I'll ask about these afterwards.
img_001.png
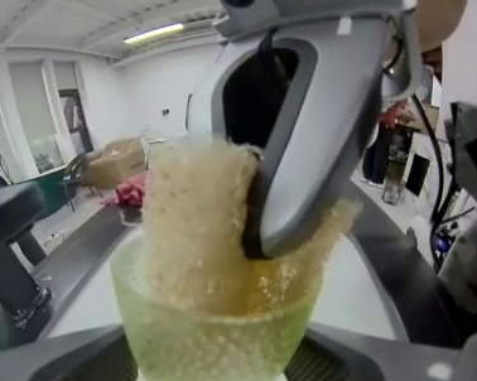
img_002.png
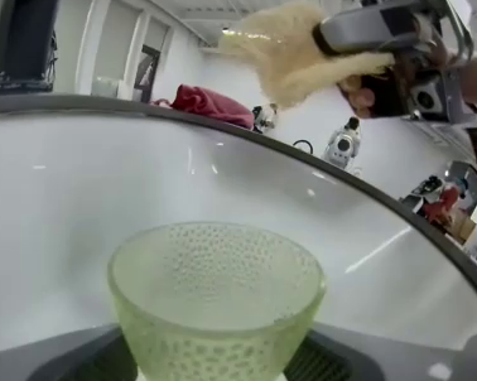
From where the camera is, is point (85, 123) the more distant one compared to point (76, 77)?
nope
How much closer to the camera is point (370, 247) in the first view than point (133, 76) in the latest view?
309 centimeters
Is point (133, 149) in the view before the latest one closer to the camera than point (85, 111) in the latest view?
nope
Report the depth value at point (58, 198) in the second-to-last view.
about 205 centimeters
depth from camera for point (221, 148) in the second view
about 25 centimeters
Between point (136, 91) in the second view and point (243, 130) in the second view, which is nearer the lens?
point (243, 130) in the second view
